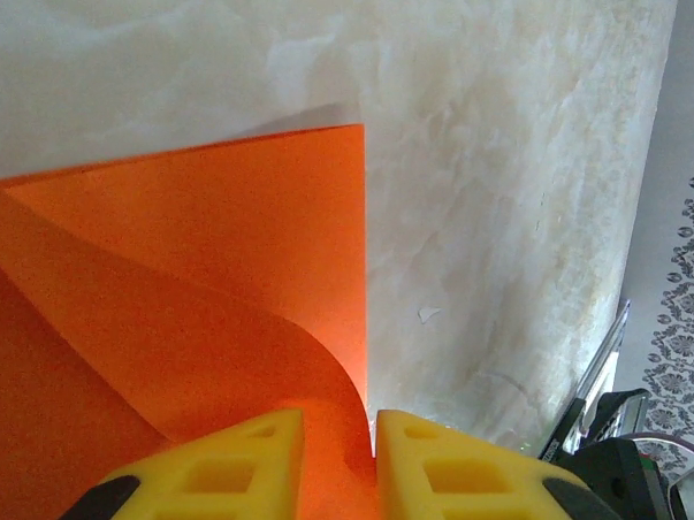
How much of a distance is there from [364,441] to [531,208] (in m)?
0.171

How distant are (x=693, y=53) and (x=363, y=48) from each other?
0.540 m

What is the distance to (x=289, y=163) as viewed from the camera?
0.100 meters

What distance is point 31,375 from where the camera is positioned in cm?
6.7

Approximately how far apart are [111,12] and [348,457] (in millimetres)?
102

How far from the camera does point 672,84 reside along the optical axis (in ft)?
1.638

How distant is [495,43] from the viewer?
0.168 metres

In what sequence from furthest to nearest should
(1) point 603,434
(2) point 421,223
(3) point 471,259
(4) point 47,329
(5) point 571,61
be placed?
(1) point 603,434 → (5) point 571,61 → (3) point 471,259 → (2) point 421,223 → (4) point 47,329

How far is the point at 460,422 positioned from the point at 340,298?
0.445 ft

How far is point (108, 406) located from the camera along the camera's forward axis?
7.7 cm

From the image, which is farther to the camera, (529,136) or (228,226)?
(529,136)

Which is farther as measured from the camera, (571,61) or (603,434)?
(603,434)

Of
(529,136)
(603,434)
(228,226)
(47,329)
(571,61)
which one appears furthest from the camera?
(603,434)

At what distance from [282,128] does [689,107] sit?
22.55 inches

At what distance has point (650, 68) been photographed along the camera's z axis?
0.401m

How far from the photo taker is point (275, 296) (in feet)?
0.343

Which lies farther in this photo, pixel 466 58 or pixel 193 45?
pixel 466 58

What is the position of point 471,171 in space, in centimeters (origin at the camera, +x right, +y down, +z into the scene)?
(4.7, -3.4, 17.4)

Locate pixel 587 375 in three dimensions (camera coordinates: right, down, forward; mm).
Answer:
(259, 124, 487)

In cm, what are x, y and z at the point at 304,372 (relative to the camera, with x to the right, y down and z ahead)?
(-0.9, 2.5, 10.0)

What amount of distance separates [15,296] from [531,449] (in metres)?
0.378

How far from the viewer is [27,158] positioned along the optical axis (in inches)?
2.52

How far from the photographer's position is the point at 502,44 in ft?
0.565
